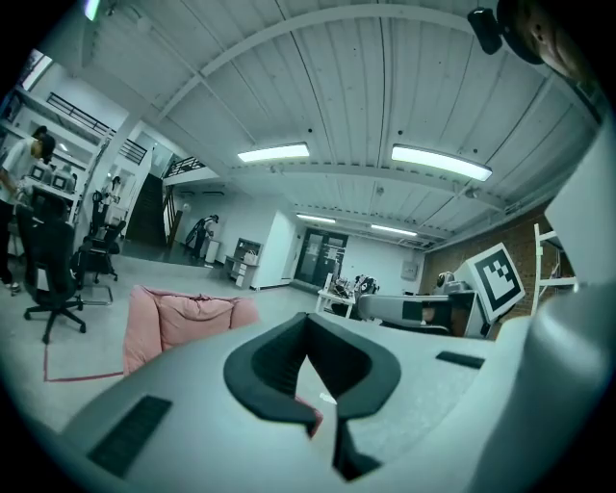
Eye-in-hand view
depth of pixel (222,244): 4.2m
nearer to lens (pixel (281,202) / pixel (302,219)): Pixel (281,202)
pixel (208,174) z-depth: 3.5m
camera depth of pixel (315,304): 4.0m
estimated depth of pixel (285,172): 2.6m
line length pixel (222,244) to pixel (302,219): 2.8m
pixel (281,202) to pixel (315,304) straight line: 3.1m
